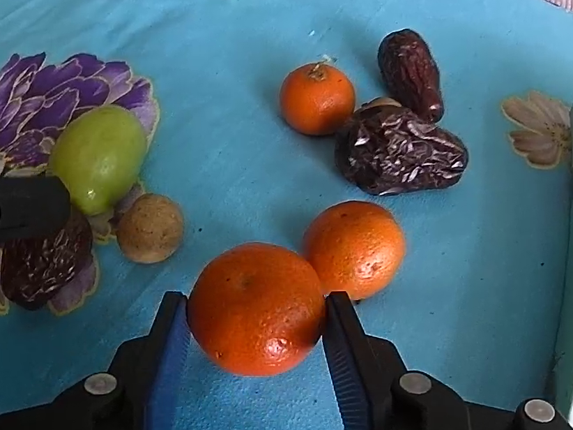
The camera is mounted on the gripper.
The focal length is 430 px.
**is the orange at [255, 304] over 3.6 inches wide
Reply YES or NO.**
NO

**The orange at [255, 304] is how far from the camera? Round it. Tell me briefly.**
The camera is separated from the orange at [255, 304] by 11 centimeters.

